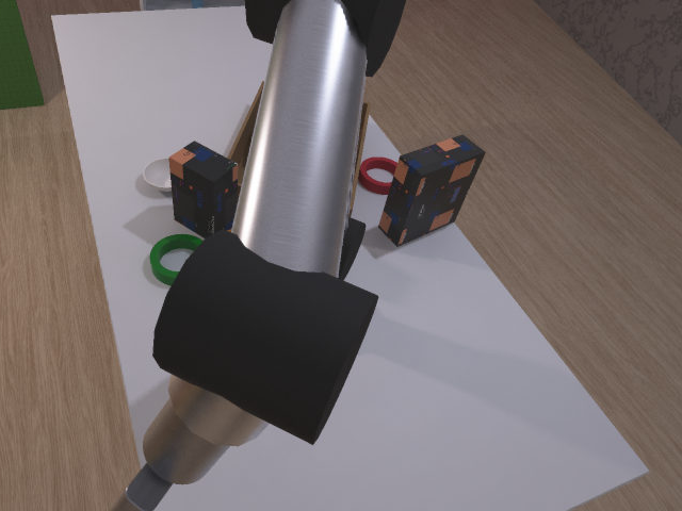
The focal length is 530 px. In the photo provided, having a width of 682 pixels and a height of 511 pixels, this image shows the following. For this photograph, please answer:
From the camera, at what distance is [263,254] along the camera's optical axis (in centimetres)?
30.9

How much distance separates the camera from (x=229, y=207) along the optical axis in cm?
96.1

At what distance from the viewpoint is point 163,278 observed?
891 millimetres

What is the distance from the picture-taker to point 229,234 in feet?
1.064

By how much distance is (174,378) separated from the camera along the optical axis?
1.107ft

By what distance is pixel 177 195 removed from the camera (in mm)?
949

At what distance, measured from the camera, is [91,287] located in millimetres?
1752

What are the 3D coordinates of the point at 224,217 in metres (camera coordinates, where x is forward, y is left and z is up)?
(0.963, 0.213, 0.069)

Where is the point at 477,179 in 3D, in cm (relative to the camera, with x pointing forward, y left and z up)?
(251.1, -62.8, 35.2)

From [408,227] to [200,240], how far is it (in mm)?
389

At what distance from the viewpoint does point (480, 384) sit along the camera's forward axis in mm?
875

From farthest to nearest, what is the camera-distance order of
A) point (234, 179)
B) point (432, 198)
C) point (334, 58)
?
point (432, 198) → point (234, 179) → point (334, 58)

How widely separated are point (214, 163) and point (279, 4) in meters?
0.528

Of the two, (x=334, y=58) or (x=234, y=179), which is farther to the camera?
(x=234, y=179)

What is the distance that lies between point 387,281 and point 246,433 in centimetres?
67.7

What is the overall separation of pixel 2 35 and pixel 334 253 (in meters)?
2.400

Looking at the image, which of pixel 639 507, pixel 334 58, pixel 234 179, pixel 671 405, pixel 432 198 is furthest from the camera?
pixel 671 405

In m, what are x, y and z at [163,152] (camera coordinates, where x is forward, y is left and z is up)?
(1.133, 0.384, 0.222)

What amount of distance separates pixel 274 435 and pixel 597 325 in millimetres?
1632

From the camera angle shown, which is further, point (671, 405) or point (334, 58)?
point (671, 405)

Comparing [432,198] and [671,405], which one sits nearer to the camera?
[432,198]

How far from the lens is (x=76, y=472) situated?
53.64 inches

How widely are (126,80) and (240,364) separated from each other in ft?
4.011
